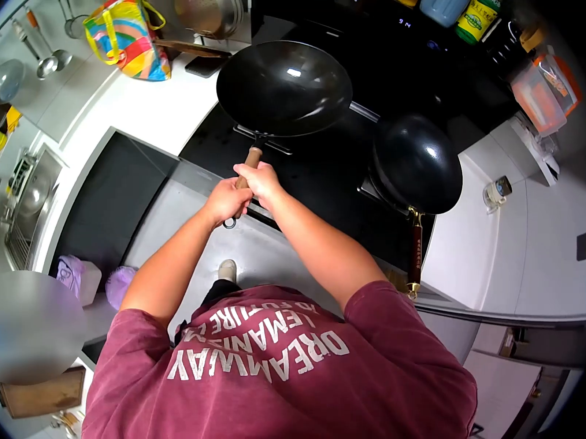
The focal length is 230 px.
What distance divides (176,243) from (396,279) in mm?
708

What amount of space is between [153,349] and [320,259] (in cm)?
27.5

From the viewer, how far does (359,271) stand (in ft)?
1.087

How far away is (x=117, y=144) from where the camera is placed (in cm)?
103.6

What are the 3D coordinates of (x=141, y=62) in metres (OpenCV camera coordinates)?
(-0.549, -0.590, 0.535)

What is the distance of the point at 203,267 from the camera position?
1.300m

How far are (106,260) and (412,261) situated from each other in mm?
1502

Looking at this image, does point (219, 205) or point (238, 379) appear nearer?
point (238, 379)

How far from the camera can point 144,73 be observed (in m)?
0.584

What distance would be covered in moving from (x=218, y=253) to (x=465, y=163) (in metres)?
1.442

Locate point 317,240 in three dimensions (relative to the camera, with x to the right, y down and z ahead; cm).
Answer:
(3.8, 3.4, 35.5)

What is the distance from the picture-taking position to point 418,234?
1.572 ft

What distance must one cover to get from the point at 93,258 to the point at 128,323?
1.242m

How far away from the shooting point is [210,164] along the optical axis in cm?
64.6

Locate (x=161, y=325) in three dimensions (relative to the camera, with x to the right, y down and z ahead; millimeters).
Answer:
(-192, 159, 267)

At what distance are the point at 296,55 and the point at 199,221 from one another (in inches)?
19.41

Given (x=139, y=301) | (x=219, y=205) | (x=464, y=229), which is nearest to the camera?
(x=139, y=301)

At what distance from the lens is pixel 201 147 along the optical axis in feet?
2.113

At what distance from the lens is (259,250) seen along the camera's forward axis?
1.378 meters

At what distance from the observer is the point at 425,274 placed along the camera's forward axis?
0.656 metres

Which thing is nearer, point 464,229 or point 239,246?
point 464,229

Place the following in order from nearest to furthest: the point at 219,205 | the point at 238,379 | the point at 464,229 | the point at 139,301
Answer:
the point at 238,379
the point at 139,301
the point at 219,205
the point at 464,229
